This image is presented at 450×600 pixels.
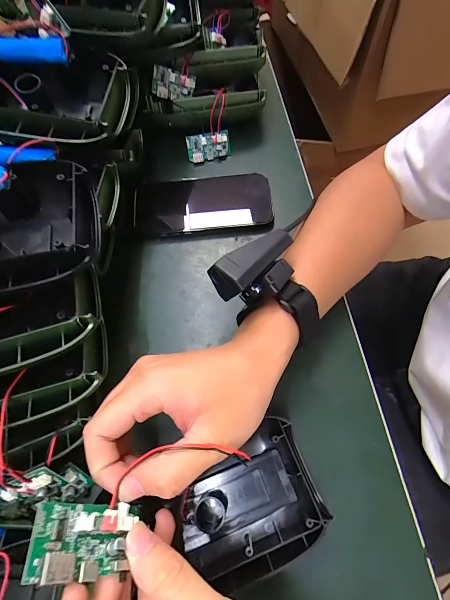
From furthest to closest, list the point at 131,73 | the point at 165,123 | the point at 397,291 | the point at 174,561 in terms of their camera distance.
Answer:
the point at 397,291, the point at 165,123, the point at 131,73, the point at 174,561

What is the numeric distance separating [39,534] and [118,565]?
4.2 cm

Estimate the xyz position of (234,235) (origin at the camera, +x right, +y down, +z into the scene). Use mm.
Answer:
(11, -75, 361)

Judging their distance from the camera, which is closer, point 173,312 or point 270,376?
point 270,376

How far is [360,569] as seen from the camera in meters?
0.230

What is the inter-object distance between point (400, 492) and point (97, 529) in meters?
0.228

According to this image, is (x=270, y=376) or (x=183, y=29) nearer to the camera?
(x=270, y=376)

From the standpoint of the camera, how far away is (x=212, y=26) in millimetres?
403

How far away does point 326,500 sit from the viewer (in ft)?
0.826

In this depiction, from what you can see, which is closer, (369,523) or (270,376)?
(270,376)

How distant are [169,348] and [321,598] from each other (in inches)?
8.83

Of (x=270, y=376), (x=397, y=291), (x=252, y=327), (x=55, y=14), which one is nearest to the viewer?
(x=270, y=376)

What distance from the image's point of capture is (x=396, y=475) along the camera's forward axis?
0.255 m

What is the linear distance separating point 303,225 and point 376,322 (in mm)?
276

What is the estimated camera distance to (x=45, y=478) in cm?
22.1

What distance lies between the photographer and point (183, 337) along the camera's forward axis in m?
0.316

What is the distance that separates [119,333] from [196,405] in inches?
6.29

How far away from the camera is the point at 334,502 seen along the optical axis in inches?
9.86

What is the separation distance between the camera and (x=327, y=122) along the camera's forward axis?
0.645 meters

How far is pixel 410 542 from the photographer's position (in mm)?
237

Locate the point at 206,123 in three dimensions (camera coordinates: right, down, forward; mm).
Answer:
(-24, -225, 398)

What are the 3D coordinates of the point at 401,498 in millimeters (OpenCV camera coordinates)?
(141, 158, 249)

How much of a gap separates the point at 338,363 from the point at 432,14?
519mm
